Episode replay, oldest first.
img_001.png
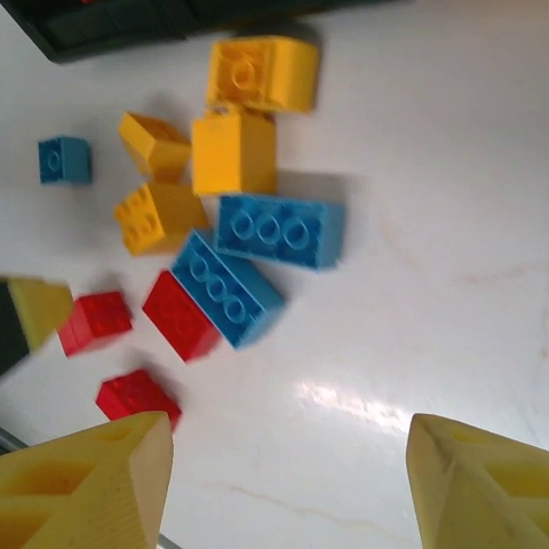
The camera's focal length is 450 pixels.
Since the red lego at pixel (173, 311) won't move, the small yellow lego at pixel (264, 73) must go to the left in the image to meet it.
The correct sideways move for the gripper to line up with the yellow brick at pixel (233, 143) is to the left.
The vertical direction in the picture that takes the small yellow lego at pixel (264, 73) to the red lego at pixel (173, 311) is down.
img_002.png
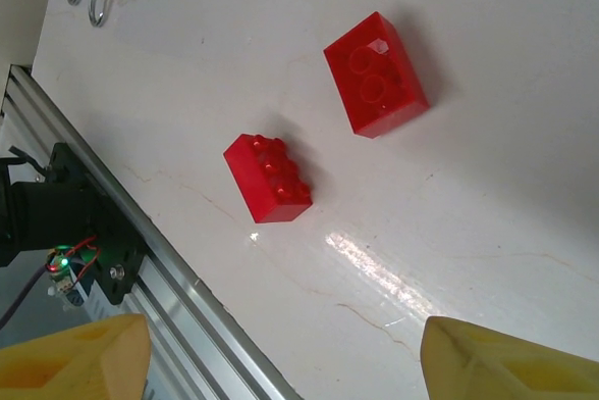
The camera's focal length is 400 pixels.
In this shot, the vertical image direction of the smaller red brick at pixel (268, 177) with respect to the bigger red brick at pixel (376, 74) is down.
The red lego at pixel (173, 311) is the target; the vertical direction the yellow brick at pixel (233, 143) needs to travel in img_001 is down.
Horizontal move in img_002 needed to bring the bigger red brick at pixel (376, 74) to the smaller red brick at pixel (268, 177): left.
